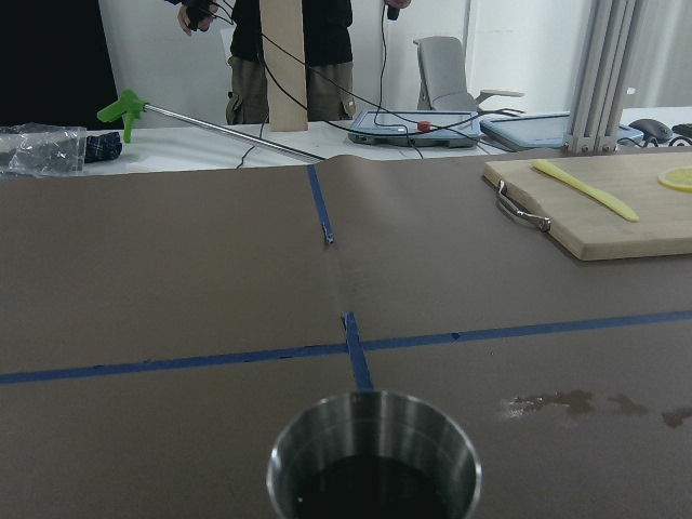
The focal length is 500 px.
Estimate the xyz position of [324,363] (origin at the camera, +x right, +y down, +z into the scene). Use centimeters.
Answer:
(-1.4, 6.6, 32.6)

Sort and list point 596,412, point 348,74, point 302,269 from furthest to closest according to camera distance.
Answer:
1. point 348,74
2. point 302,269
3. point 596,412

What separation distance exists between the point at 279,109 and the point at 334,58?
46.7 cm

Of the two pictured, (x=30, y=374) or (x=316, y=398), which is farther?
(x=30, y=374)

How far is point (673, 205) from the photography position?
50.3 centimetres

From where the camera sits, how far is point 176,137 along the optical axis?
1.212 metres

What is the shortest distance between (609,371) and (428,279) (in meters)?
0.151

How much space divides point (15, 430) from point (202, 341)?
11.6 centimetres

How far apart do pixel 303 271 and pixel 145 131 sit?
3.329ft

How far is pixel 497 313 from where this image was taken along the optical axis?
1.225ft

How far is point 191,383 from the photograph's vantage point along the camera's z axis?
31.1 cm

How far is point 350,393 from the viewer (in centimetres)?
28.1

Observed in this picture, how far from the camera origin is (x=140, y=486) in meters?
0.247

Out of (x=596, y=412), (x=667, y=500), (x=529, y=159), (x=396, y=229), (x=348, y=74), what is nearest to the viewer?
(x=667, y=500)

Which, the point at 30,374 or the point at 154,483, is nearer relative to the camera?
the point at 154,483

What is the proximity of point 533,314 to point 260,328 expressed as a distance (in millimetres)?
200

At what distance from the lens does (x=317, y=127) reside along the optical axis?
1.294 metres

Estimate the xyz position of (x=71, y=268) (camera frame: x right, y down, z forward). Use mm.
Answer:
(-240, 6, 439)

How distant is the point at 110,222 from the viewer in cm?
52.7

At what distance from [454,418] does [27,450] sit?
231 millimetres

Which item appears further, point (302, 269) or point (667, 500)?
point (302, 269)

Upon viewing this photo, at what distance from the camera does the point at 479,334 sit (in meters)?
0.350

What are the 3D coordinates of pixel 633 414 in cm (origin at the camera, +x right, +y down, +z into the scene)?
(16.2, 8.6, 28.3)
